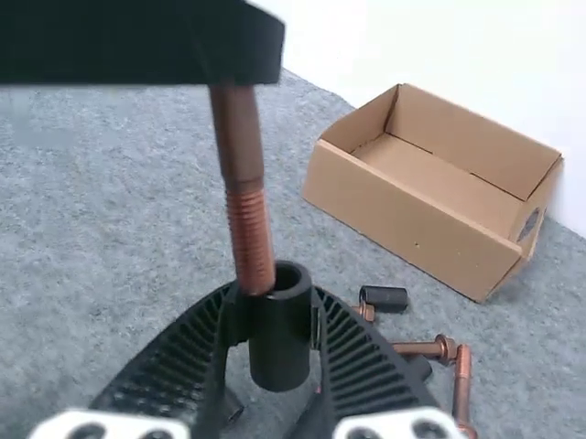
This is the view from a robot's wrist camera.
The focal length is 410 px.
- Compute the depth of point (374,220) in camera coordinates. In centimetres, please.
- 35.8 cm, roughly.
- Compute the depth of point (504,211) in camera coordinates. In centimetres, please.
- 44.3 cm, roughly.
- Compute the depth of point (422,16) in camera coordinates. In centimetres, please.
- 45.4 cm, roughly.
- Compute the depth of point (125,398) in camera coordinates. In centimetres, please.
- 8.0 cm, roughly.
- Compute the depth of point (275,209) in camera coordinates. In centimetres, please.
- 38.2 cm, roughly.
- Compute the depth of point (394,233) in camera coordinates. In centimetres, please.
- 35.4 cm, roughly.
